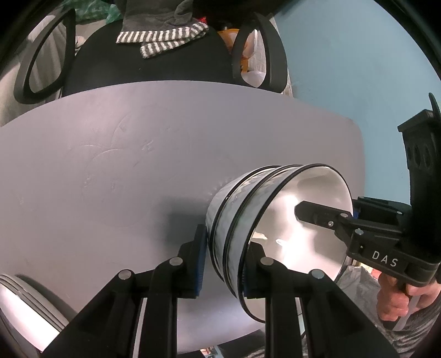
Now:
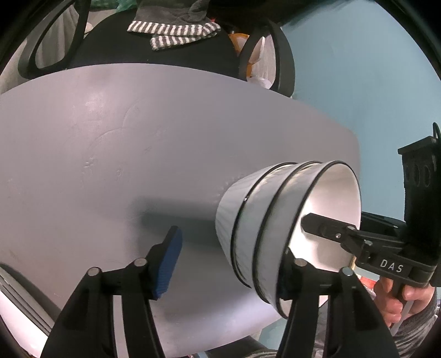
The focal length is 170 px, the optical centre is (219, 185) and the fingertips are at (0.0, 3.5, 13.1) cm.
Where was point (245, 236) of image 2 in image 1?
[221, 234]
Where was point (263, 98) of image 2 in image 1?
[251, 99]
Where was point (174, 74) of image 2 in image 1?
[159, 88]
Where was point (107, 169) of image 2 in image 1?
[103, 185]
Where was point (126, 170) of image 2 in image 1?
[120, 184]
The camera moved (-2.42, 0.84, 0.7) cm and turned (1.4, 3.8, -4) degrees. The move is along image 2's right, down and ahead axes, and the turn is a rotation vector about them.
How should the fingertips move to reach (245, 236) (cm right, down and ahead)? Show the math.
In image 1: (221, 234)
Lens distortion: small
With the camera's turn undone = (221, 234) rotated by (-1.4, -3.8, 4) degrees = (206, 238)
Disparity in x = 206 - 245 = -39 px
Pixels from centre = 206 - 219 = -13 px
Depth = (focal length * move right - pixels from centre * move ahead) / disparity = (170 * (-2.42) - (-13) * 0.7) / (-39) = (-411.4 - (-9.1)) / (-39) = -402.3 / (-39) = 10.3 cm
Right of the camera: about 1.6 cm
Down from the camera: about 3.3 cm
From the fingertips = (right, down, depth) - fingertips = (1.6, 3.3, 10.3) - (0.0, 3.5, 13.1) = (1.6, -0.2, -2.8) cm
Between the fingers? maybe
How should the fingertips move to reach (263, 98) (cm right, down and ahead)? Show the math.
In image 1: (251, 99)
Lens distortion: too large to triangulate
Depth by eye: about 17.9 cm
Right of the camera: about 5.2 cm
Down from the camera: about -10.4 cm
From the fingertips = (right, down, depth) - fingertips = (5.2, -10.4, 17.9) - (0.0, 3.5, 13.1) = (5.2, -13.9, 4.8) cm
Between the fingers? no
